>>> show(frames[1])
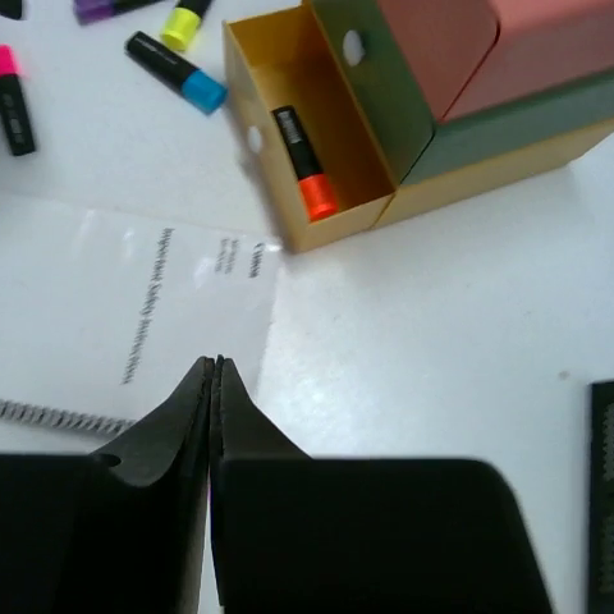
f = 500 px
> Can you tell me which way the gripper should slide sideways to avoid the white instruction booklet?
Right
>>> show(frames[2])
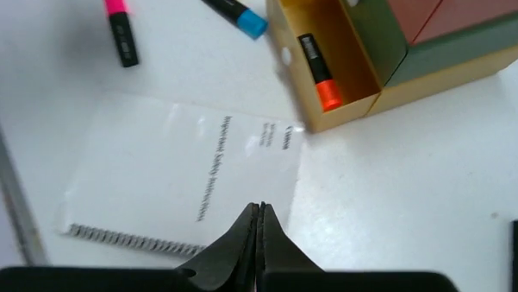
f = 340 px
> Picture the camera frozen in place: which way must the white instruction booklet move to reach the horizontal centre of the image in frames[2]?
Right
